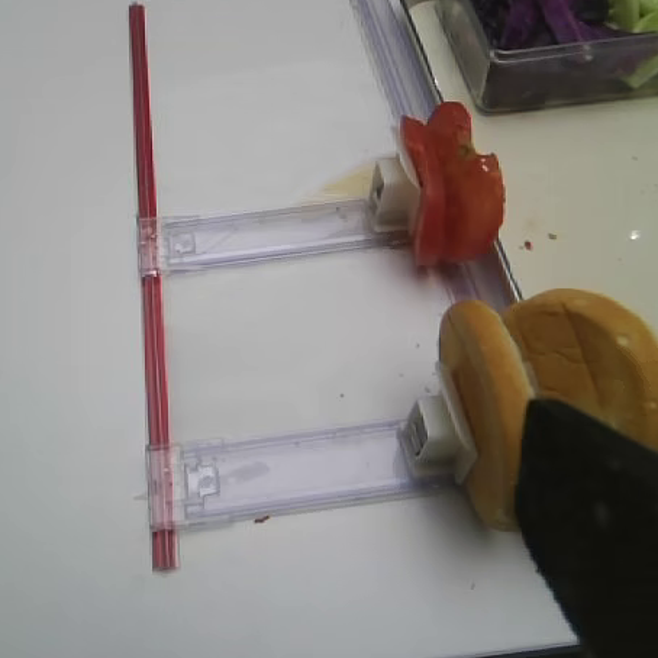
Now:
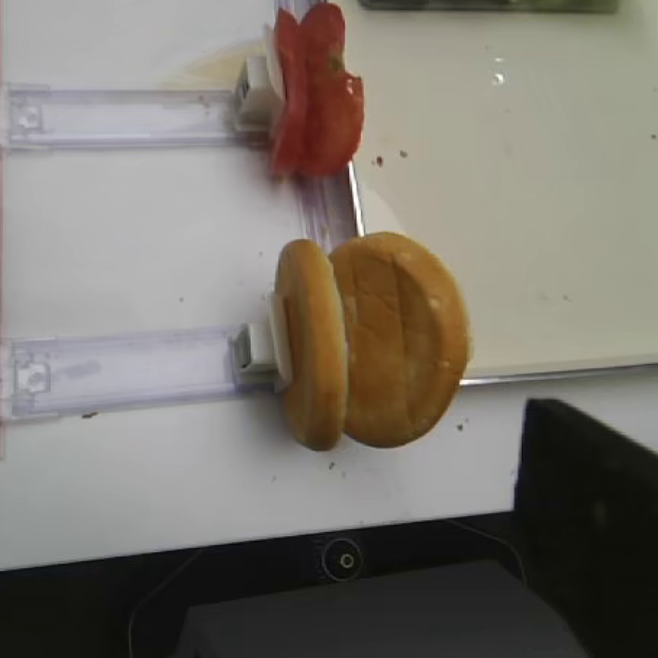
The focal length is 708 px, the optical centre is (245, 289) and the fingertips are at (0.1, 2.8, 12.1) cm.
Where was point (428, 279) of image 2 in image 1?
[610, 318]
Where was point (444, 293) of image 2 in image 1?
[631, 329]
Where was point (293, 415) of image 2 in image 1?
[483, 497]
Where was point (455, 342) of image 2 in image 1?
out of view
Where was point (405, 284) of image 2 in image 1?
[584, 331]
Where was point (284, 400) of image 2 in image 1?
[469, 487]
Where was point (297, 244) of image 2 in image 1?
[458, 305]
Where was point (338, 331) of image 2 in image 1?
[519, 373]
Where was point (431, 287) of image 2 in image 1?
[615, 326]
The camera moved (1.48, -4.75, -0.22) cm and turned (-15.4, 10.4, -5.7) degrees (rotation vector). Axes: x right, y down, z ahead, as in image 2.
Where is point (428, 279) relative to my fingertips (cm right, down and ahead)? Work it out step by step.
Match in image 1: (610, 318)
Lens distortion: small
With the camera's turn undone = (610, 318) rotated by (15.4, -10.4, 5.7) degrees = (469, 158)
Parallax in y = 158 - 279 = -121 px
Pixels from centre = 158 - 289 = -131 px
Depth = (focal length * move down - pixels from centre * move ahead) / parallax = (708 * (-4.75) - (-131) * (-0.22)) / (-121) = (-3363 - 28.82) / (-121) = -3391.82 / (-121) = 28.0 cm
Right of the camera = (x - centre x) * depth / focal length = (428 - 245) * 28.0 / 708 = 7.2 cm
Down from the camera = (y - centre y) * depth / focal length = (279 - 289) * 28.0 / 708 = -0.4 cm
From the fingertips = (right, down, depth) - fingertips = (7.2, -0.4, 28.0) - (0.1, 2.8, 12.1) = (7.1, -3.2, 15.9) cm
Between the fingers? no
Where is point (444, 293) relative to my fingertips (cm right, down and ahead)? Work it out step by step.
Match in image 1: (631, 329)
Lens distortion: small
With the camera's turn undone = (631, 329) rotated by (15.4, -10.4, 5.7) degrees = (485, 171)
Parallax in y = 171 - 293 = -122 px
Pixels from centre = 171 - 289 = -118 px
Depth = (focal length * move down - pixels from centre * move ahead) / parallax = (708 * (-4.75) - (-118) * (-0.22)) / (-122) = (-3363 - 25.96) / (-122) = -3388.96 / (-122) = 27.8 cm
Right of the camera = (x - centre x) * depth / focal length = (444 - 245) * 27.8 / 708 = 7.8 cm
Down from the camera = (y - centre y) * depth / focal length = (293 - 289) * 27.8 / 708 = 0.2 cm
From the fingertips = (right, down, depth) - fingertips = (7.8, 0.2, 27.8) - (0.1, 2.8, 12.1) = (7.7, -2.6, 15.7) cm
Between the fingers? no
